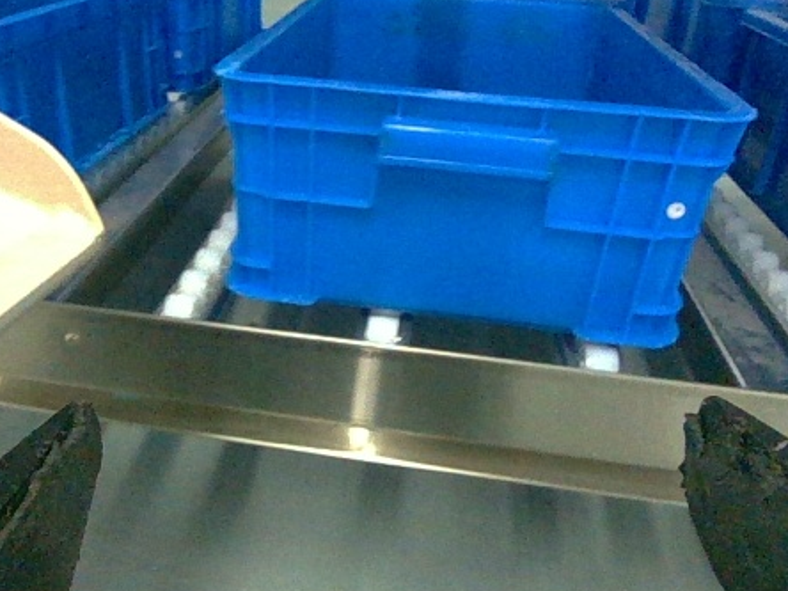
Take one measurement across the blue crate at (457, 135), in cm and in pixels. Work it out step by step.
Real size ≈ 30.1 cm
Edge pixels: (224, 106), (724, 169)
Size in pixels = √((724 − 224)² + (169 − 106)²) = 504 px
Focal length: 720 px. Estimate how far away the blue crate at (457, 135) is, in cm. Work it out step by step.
Distance from the camera = focal length × real size ÷ size in pixels = 720 × 30.1 ÷ 504 = 43.0 cm
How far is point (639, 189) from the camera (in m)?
0.42
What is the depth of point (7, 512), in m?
0.08
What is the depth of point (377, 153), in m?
0.44
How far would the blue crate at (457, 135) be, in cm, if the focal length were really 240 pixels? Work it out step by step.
Distance from the camera = focal length × real size ÷ size in pixels = 240 × 30.1 ÷ 504 = 14.3 cm
